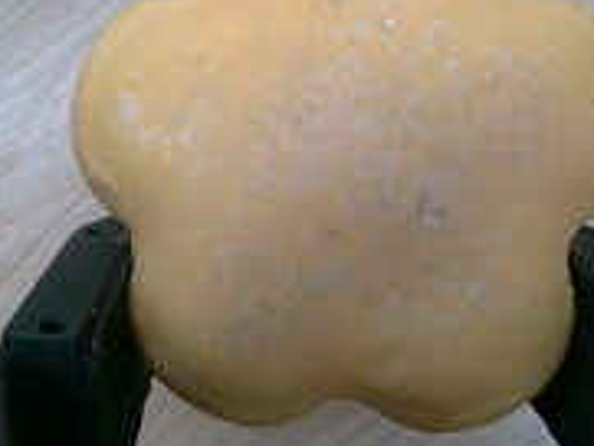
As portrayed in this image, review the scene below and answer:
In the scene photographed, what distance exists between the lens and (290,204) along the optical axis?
0.074 m

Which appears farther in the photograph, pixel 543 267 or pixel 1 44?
pixel 1 44

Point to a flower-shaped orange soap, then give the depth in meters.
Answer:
(359, 149), 0.073 meters

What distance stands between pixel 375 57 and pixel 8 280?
0.104 m

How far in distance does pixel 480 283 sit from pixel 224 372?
1.13 inches

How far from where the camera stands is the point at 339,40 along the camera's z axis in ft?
0.243

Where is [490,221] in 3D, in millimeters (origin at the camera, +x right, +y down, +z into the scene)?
(20, 0, 76)

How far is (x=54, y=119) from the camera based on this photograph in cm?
14.2

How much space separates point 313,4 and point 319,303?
0.031 meters

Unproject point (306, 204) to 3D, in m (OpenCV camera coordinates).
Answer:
(0.001, -0.002, 0.074)

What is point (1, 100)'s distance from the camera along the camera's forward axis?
141 millimetres

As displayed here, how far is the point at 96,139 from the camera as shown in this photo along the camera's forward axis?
7.7cm

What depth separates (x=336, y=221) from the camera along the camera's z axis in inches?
2.91

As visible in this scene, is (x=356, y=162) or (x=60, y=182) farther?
(x=60, y=182)

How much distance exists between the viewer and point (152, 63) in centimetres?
7.6

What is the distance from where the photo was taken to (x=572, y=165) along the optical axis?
0.250 ft
